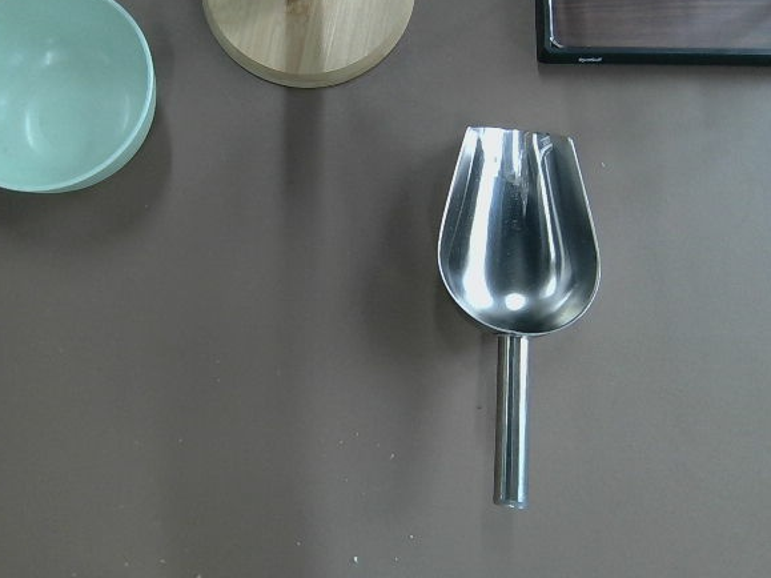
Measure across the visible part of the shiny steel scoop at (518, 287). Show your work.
Actual size ≈ 23.5 cm
Endpoints: (518, 131), (518, 508)
Size in pixels = 508 − 131 = 377 px
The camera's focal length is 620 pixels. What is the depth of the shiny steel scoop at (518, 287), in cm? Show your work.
Depth = focal length × actual size / size in pixels = 620 × 23.5 / 377 = 38.6 cm
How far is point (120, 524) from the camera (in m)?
0.385
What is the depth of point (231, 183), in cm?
41.9
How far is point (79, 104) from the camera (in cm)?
41.8
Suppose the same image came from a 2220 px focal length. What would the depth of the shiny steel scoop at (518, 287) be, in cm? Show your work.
Depth = focal length × actual size / size in pixels = 2220 × 23.5 / 377 = 138.4 cm
